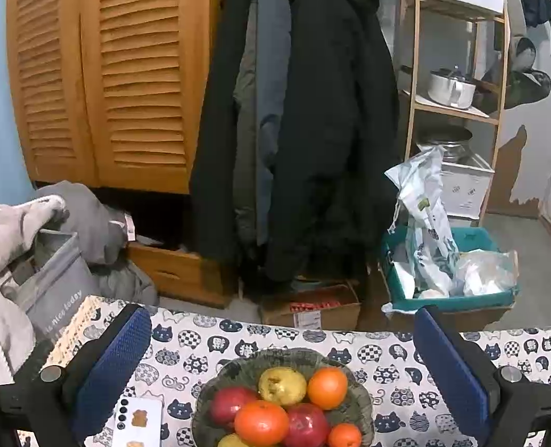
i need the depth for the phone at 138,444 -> 33.8cm
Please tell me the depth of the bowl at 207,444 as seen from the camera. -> 34.2cm
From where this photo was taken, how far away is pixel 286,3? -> 54.8cm
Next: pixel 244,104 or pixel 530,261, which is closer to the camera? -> pixel 244,104
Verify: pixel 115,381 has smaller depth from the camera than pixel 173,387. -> yep
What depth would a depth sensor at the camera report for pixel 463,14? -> 70.2cm
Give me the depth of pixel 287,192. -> 63.0cm
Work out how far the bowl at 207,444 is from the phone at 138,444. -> 10.6cm
